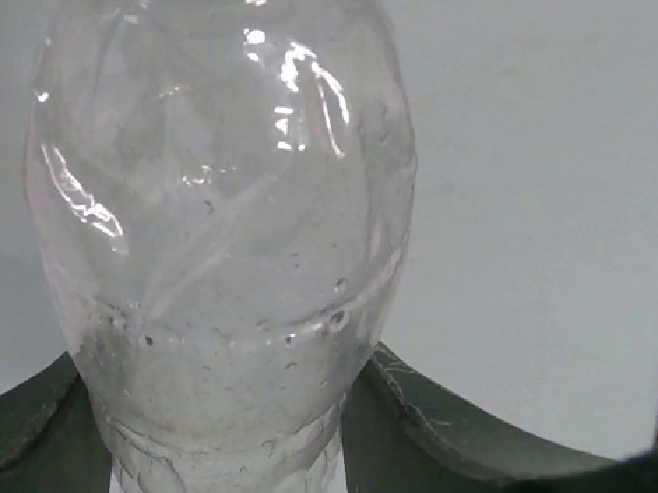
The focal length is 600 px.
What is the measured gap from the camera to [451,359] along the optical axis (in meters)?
0.302

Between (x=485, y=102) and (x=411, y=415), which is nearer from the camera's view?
(x=411, y=415)

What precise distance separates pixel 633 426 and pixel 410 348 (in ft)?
0.328

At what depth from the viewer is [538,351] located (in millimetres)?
291

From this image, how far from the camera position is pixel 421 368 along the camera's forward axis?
306 mm

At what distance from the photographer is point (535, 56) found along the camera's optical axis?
0.297 m

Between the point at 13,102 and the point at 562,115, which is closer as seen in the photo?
the point at 562,115

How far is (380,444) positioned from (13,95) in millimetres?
396

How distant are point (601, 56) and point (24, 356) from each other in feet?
1.229

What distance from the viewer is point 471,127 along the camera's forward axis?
304 millimetres

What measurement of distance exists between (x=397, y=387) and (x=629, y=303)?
0.217m

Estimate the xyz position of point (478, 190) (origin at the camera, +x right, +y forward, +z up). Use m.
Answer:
(0.070, 0.302, 0.027)

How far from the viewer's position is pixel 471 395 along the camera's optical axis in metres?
0.299

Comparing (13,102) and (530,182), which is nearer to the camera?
(530,182)

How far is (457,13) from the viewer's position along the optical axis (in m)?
0.308

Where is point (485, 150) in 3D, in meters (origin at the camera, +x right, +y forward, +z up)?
(0.074, 0.302, 0.046)

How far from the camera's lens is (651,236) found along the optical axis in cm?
28.0
